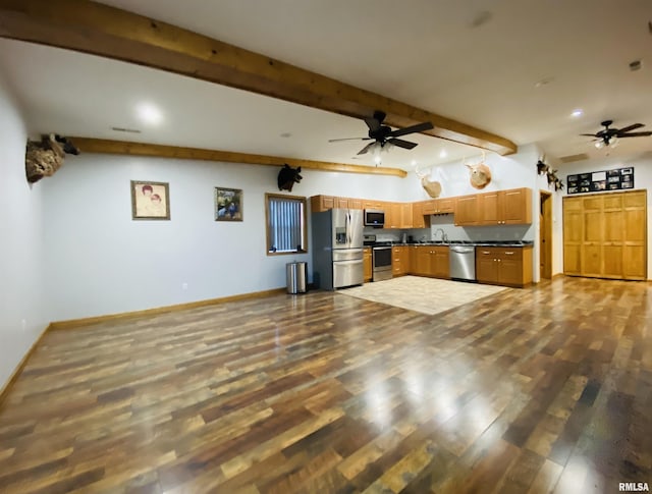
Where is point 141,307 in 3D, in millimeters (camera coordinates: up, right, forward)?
(-1010, -3106, 4848)

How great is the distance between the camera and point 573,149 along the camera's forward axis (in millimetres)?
6371

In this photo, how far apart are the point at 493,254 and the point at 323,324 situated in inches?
177

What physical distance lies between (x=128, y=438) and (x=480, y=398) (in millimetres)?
2408

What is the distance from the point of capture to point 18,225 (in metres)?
3.03

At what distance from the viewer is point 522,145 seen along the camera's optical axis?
618 cm

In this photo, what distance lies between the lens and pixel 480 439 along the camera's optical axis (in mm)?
1709

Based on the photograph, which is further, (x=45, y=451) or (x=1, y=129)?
(x=1, y=129)

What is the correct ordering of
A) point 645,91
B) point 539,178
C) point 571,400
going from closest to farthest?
point 571,400 → point 645,91 → point 539,178

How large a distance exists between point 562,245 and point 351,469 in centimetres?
883

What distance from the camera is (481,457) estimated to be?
1.56m

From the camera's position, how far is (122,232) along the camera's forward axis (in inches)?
186

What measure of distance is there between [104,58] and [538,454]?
4349 millimetres

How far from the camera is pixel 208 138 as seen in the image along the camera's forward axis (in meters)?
4.72

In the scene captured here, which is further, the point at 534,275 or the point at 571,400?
the point at 534,275

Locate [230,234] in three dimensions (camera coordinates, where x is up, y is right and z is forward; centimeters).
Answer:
(24, -190, 577)

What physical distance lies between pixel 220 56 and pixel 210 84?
693 millimetres

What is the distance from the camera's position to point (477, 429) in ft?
5.90

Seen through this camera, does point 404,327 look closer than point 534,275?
Yes

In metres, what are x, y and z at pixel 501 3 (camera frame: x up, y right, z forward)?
(1.86, 1.34, 2.20)

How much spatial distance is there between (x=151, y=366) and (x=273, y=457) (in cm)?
193

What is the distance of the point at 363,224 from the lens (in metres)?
7.15

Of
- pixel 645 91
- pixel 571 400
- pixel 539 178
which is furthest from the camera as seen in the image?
pixel 539 178
